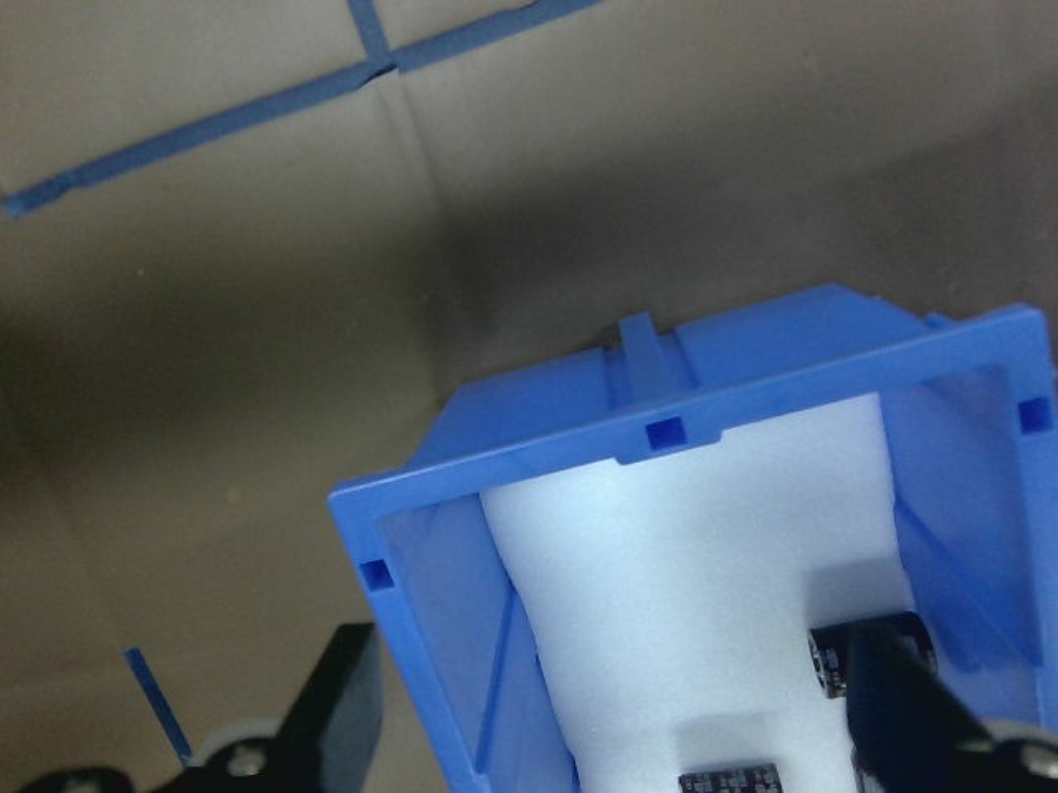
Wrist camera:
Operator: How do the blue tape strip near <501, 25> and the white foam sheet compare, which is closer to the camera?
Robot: the blue tape strip
